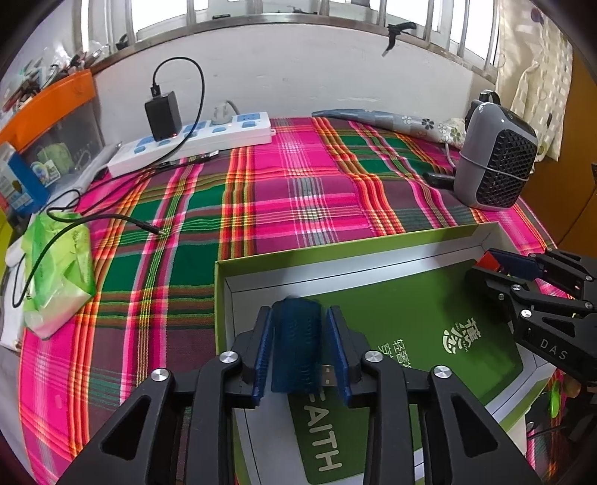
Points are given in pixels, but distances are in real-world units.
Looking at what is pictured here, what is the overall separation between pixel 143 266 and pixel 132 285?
1.9 centimetres

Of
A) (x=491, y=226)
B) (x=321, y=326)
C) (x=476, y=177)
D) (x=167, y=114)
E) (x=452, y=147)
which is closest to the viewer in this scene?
(x=321, y=326)

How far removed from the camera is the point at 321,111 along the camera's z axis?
35.8 centimetres

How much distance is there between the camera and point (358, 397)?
0.064 metres

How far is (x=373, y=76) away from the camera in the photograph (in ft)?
1.314

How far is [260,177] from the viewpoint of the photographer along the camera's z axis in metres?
0.231

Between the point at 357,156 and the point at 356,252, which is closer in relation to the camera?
the point at 356,252

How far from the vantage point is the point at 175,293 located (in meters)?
0.146

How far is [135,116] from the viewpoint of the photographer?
0.357m

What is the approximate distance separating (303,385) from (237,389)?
4.7 cm

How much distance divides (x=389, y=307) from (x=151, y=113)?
35.2cm

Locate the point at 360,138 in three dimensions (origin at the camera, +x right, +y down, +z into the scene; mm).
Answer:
(97, -177, 311)

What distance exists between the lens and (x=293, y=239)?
0.589ft

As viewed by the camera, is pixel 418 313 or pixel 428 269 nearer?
pixel 418 313

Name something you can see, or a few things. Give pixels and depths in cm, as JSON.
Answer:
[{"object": "plaid cloth", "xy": [298, 194], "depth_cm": 20.9}, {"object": "green box", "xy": [373, 247], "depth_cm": 14.1}]

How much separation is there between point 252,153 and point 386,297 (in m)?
0.226

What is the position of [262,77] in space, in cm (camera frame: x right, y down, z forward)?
(-7.5, -37.4, 37.7)

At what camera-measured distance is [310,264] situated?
5.53 inches
